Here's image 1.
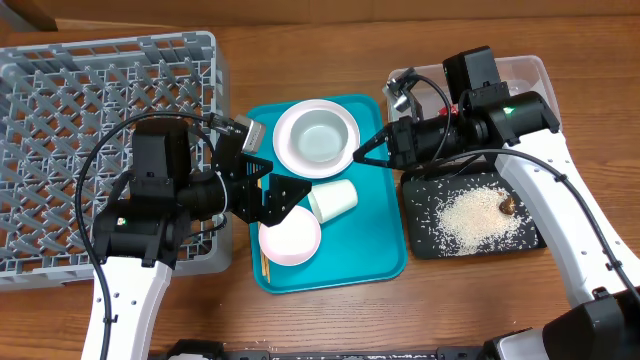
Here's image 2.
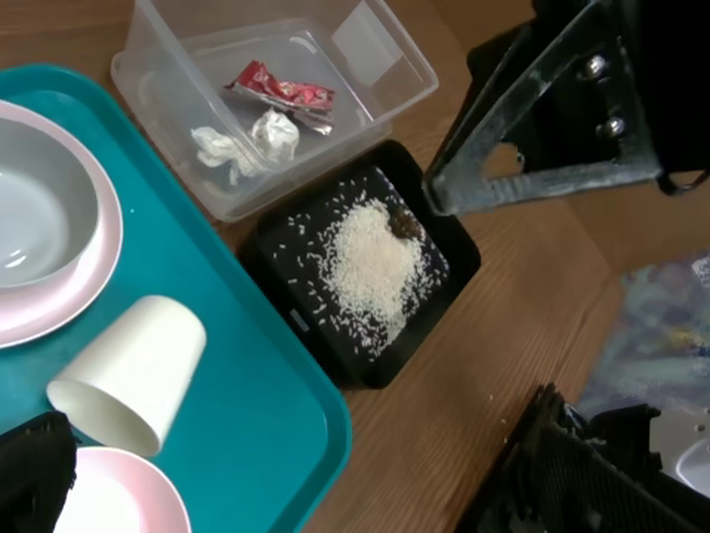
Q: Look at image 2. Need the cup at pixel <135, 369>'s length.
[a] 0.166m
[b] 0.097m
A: b
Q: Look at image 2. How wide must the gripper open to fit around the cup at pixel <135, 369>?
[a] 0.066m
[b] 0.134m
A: a
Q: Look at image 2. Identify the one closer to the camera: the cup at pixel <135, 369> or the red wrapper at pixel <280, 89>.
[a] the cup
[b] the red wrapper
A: a
